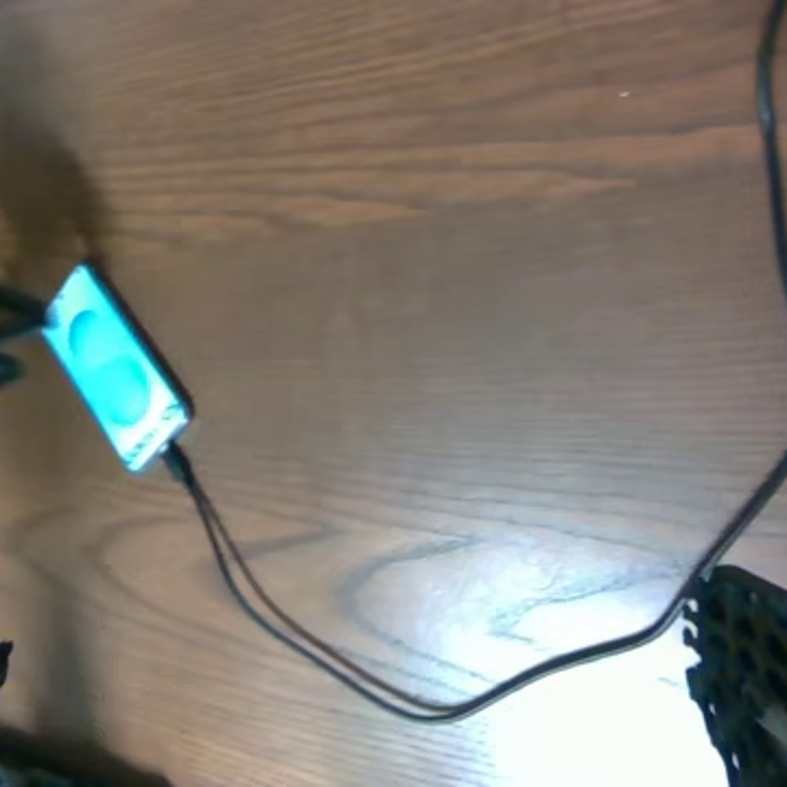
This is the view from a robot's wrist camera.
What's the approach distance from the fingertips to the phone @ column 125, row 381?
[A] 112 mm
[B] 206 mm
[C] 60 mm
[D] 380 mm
D
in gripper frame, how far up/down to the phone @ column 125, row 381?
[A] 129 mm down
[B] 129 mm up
A
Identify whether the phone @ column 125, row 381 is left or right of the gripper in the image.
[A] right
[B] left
B
